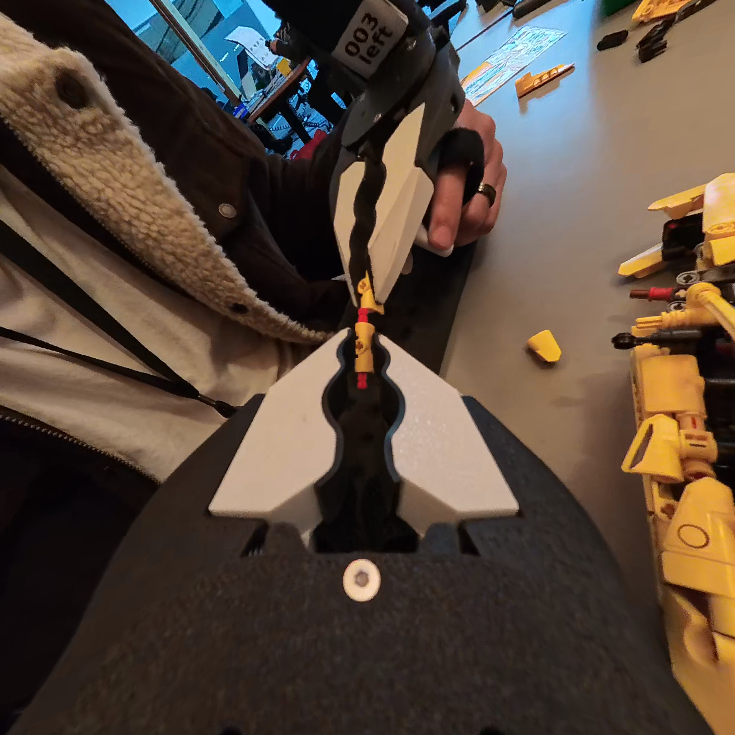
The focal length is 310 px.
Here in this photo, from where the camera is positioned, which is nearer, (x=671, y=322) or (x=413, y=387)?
(x=413, y=387)

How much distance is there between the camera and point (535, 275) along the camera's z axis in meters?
0.216

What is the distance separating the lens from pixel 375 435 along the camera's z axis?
0.199m

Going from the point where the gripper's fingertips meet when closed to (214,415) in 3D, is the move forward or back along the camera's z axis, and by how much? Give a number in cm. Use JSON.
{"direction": "forward", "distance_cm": 12.4}

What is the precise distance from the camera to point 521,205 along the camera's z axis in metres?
0.259

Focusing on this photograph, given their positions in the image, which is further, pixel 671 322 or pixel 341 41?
pixel 341 41

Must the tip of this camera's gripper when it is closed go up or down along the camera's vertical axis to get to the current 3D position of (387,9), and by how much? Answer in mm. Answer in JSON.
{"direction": "up", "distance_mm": 176}

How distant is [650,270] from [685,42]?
0.241 meters

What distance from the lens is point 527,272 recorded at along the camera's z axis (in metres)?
0.221

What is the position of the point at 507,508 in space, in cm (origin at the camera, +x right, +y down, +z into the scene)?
(2.9, 2.9, 6.4)

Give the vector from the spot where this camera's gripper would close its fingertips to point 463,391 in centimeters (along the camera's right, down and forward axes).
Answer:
(6.4, 3.1, 5.1)

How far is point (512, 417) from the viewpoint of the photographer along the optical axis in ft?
0.579

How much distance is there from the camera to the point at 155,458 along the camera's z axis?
23.3cm

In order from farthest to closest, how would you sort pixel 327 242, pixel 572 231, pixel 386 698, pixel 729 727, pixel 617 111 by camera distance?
pixel 327 242 → pixel 617 111 → pixel 572 231 → pixel 729 727 → pixel 386 698

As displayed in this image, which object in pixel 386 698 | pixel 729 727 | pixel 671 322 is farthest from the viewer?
pixel 671 322

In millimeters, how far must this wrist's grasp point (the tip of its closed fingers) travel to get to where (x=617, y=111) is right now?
297

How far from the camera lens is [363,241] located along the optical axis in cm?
17.2

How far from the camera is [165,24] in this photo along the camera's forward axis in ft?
14.200

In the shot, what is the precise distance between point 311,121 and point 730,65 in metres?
4.407

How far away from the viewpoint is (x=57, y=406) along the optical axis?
193mm

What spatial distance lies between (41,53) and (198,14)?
6.564 meters

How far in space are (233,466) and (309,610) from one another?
0.124ft

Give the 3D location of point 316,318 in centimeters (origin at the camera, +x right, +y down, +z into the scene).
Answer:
(-5.7, -5.5, 34.6)

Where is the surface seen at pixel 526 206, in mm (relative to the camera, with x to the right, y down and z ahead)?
(132, -133, 255)

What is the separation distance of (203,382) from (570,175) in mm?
348

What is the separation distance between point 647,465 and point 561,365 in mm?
83
